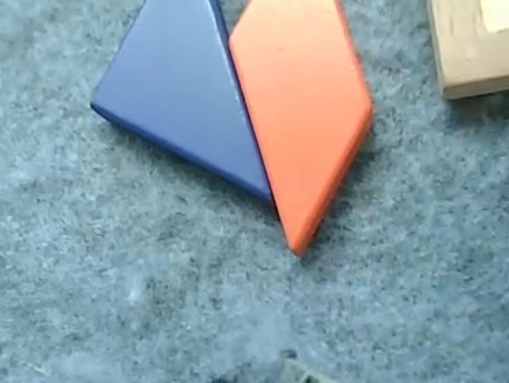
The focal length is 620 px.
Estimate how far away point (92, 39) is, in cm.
15.1
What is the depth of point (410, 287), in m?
0.135
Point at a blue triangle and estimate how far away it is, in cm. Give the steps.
Pixel: (169, 88)
Edge pixels: (94, 108), (233, 69)
Apparent size = √((233 - 94)² + (108 - 69)²) = 144 px
Actual size ≈ 3.3 cm
Depth = focal length × actual size / apparent size = 620 × 3.3 / 144 = 14.2 cm
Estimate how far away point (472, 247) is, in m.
0.134
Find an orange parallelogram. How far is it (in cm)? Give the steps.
Pixel: (297, 65)
Edge pixels: (249, 113), (363, 79)
Apparent size = √((363 - 249)² + (113 - 79)²) = 119 px
Actual size ≈ 2.5 cm
Depth = focal length × actual size / apparent size = 620 × 2.5 / 119 = 13.0 cm
